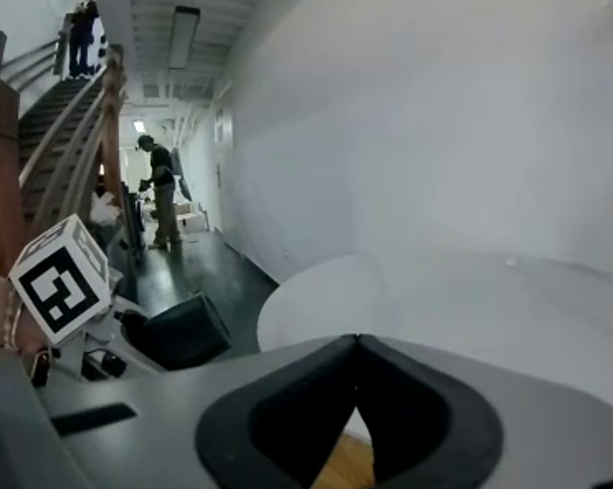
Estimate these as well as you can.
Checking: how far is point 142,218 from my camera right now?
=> Looks like 381.9 cm.
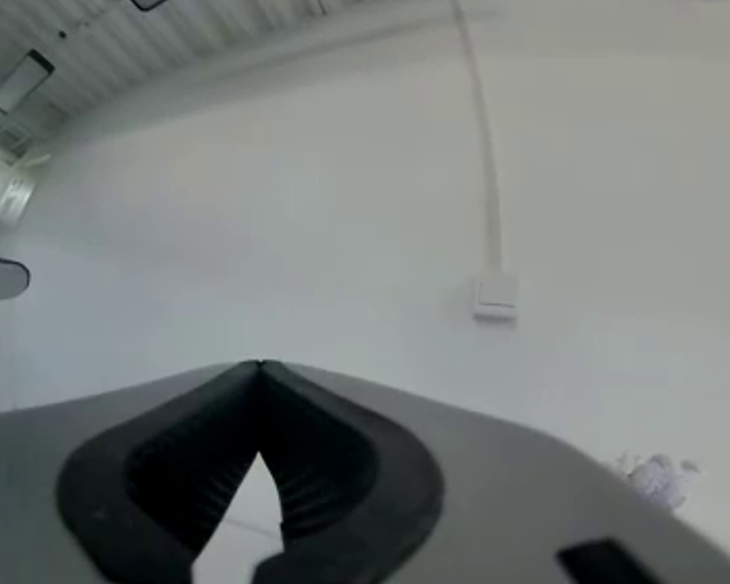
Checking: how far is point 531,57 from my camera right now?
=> Looks like 79.0 cm.
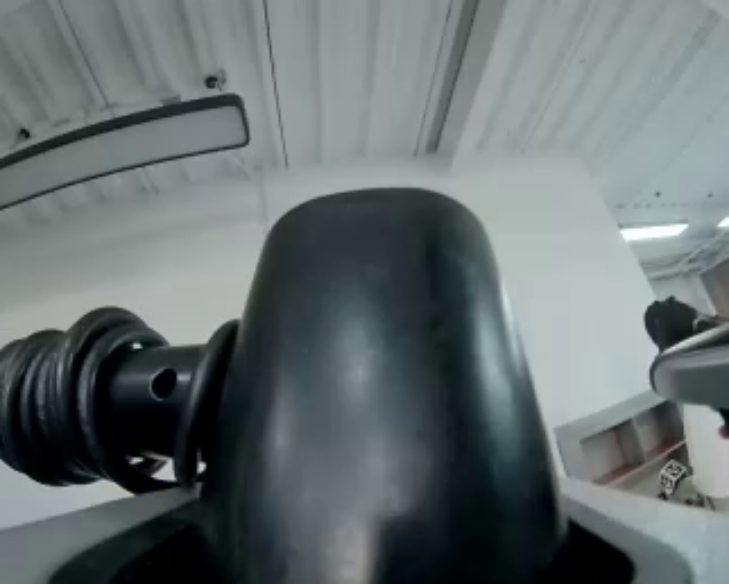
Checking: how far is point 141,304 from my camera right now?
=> Looks like 142.7 cm.
